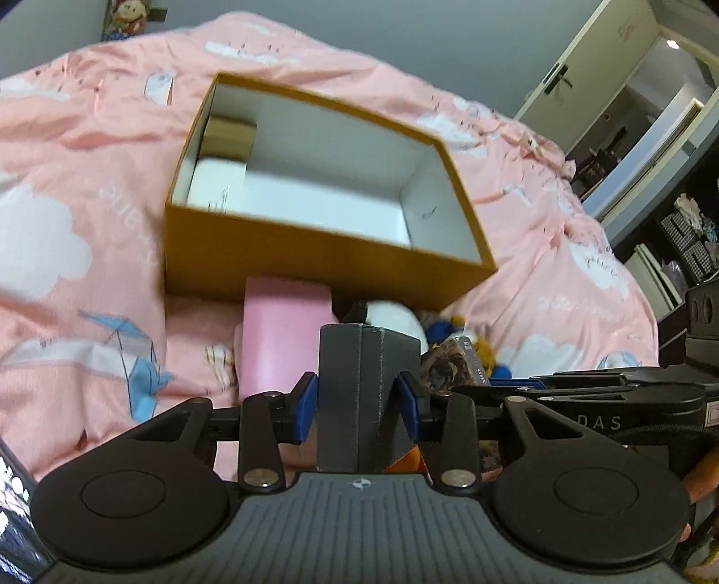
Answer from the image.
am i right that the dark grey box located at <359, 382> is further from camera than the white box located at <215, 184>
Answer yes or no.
no

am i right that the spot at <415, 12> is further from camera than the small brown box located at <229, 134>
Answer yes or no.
yes

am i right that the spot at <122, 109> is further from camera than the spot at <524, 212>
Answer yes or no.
no

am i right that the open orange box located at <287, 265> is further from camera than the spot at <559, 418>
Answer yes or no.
yes

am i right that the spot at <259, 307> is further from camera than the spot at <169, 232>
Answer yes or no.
yes

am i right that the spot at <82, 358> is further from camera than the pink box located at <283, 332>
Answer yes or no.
no

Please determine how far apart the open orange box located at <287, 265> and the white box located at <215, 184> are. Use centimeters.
14.6 cm

